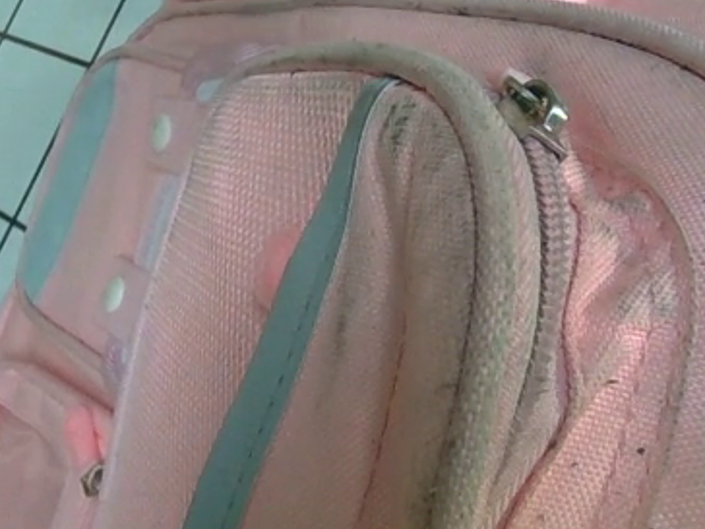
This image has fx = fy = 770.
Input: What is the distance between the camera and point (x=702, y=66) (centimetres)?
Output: 11.0 cm
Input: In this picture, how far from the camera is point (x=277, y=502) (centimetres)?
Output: 10.8 cm
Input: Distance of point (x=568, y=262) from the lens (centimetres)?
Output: 9.3 cm
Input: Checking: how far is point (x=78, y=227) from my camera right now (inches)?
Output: 12.2 in
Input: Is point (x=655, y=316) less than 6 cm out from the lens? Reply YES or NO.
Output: NO
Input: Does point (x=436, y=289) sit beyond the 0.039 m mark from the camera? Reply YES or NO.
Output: YES
